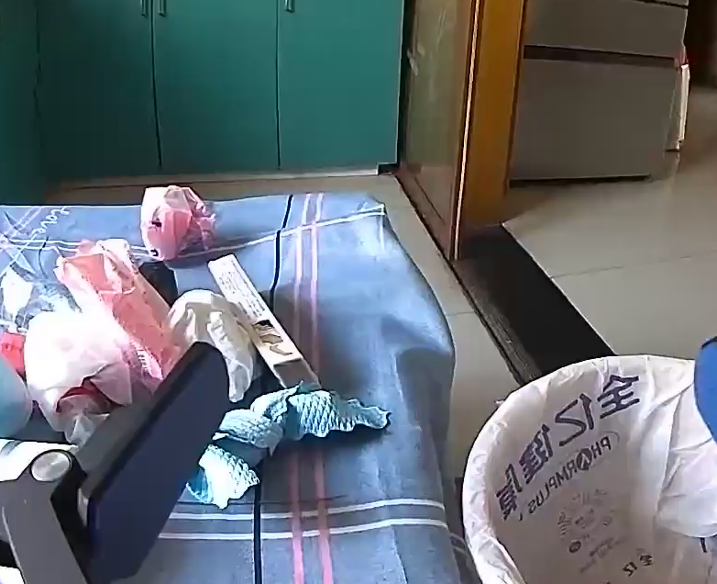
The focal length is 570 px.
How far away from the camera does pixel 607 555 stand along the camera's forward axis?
445 mm

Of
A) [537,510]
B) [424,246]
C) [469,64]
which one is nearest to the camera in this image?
[537,510]

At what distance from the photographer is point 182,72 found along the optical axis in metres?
1.72

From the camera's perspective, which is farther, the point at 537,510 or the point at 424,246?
the point at 424,246

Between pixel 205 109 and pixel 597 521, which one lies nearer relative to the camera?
pixel 597 521

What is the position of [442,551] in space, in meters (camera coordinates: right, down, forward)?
(0.038, 0.138, 0.275)

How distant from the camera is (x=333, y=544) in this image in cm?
28.1

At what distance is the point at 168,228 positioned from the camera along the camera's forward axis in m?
0.49

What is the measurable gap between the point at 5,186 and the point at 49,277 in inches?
49.59

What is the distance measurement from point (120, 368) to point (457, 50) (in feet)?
4.22

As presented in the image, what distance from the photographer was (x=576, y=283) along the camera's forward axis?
1.42 meters

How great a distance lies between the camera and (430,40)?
156.3 cm

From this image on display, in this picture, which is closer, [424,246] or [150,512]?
[150,512]

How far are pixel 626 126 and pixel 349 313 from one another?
1.85m

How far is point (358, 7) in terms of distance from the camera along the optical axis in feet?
5.54

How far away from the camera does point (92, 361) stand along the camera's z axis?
306 mm

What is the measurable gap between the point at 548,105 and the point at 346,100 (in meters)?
0.70

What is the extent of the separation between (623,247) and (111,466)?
172.1 cm

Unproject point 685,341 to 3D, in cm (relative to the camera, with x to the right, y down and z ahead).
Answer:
(76.3, 14.5, 118.5)

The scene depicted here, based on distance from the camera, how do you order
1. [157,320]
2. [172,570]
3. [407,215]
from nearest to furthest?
[172,570] < [157,320] < [407,215]

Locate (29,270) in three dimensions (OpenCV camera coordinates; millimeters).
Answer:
(-330, -5, 497)

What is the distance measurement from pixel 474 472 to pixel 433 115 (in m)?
1.42

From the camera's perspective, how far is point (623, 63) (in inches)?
68.52
